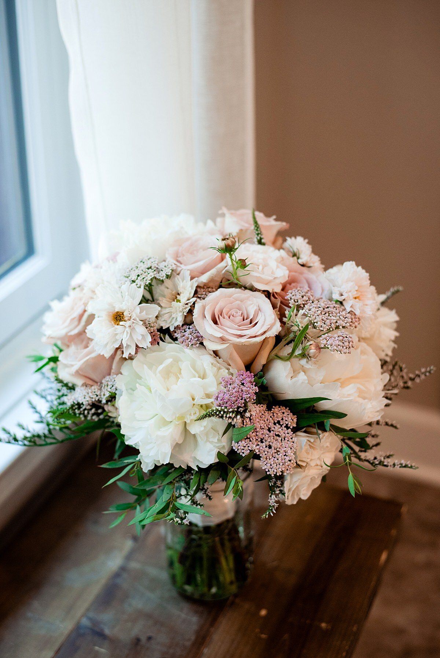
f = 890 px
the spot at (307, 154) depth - 1.422 metres
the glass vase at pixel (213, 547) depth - 1.051 metres
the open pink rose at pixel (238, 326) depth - 0.848 metres
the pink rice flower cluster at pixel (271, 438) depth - 0.845 metres
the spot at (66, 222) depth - 1.305 metres
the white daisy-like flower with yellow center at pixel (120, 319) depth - 0.888 metres
